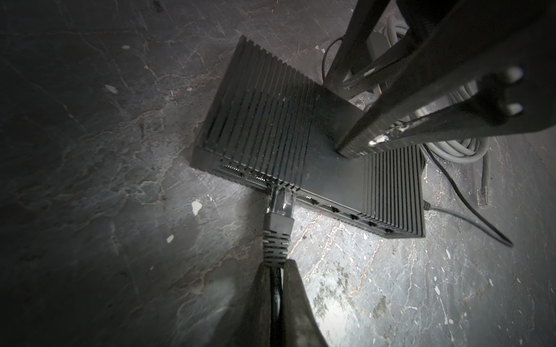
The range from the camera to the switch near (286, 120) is 10.4 cm.
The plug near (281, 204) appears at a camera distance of 9.6 cm.
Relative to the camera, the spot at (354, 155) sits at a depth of 11.0 cm.
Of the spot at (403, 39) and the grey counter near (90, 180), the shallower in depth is the grey counter near (90, 180).
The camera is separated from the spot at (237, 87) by 9.7 cm.
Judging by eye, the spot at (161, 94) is 10.7 cm from the camera.
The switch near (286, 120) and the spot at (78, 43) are 11.1 cm apart.
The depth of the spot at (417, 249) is 15.4 cm.
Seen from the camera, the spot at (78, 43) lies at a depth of 9.7 cm.
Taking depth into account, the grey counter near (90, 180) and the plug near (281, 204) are 8.3 cm apart.
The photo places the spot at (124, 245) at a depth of 8.0 cm.
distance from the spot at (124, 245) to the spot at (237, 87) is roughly 8.2 cm
